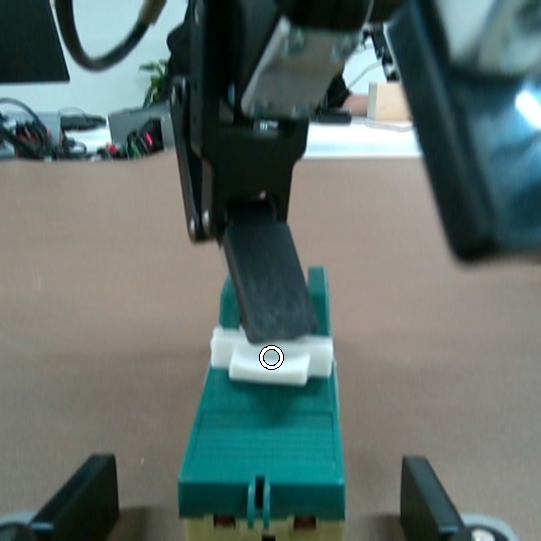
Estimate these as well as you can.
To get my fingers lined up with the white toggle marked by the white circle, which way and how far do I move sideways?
right: 0.4 cm
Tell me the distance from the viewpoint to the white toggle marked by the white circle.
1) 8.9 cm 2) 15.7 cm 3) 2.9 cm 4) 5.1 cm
2
